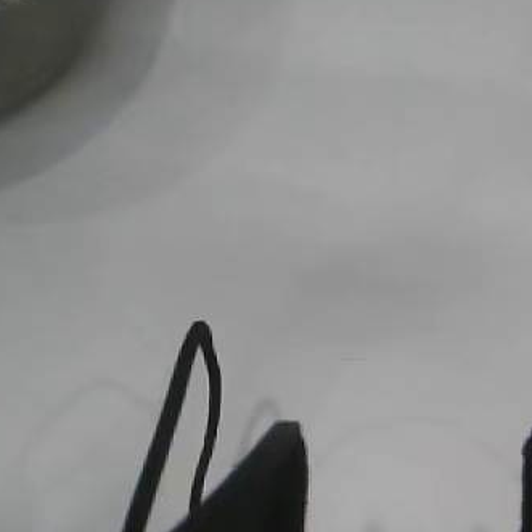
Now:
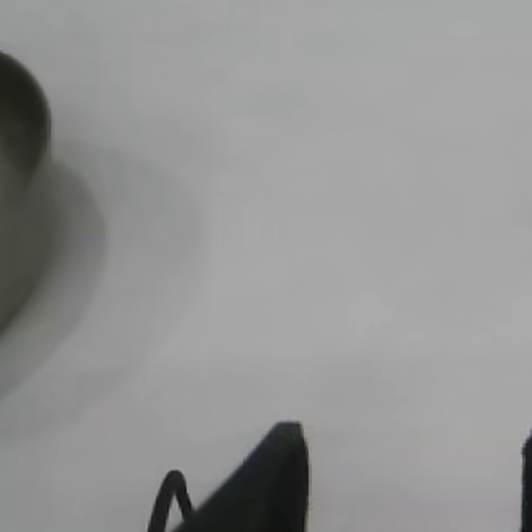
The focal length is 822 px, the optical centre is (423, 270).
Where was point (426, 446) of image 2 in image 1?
[515, 306]
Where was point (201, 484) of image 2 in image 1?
[266, 305]
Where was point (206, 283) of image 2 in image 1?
[286, 64]
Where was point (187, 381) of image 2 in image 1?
[257, 182]
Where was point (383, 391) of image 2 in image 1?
[475, 233]
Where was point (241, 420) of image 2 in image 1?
[314, 239]
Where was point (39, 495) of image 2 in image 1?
[91, 286]
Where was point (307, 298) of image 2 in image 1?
[401, 103]
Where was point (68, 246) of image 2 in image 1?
out of view
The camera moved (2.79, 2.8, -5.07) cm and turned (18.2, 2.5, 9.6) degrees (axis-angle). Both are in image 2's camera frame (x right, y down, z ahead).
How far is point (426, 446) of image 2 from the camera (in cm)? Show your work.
In image 1: (515, 306)
Lens distortion: small
Corrected for the turn = (515, 306) rotated by (-18.2, -2.5, -9.6) degrees = (511, 564)
Parallax in y = 564 - 446 = 118 px
Pixels from centre = 564 - 270 = 294 px
Depth = (focal length × move down - pixels from centre × move ahead) / parallax = (822 × 2.8 - 294 × (-5.07)) / 118 = (2301.6 - (-1490.58)) / 118 = 3792.18 / 118 = 32.1 cm
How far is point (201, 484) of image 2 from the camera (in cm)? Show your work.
In image 1: (266, 305)
Lens distortion: small
Corrected for the turn = (266, 305) rotated by (-18.2, -2.5, -9.6) degrees = (247, 612)
Parallax in y = 612 - 484 = 128 px
Pixels from centre = 612 - 270 = 342 px
Depth = (focal length × move down - pixels from centre × move ahead) / parallax = (822 × 2.8 - 342 × (-5.07)) / 128 = (2301.6 - (-1733.94)) / 128 = 4035.54 / 128 = 31.5 cm
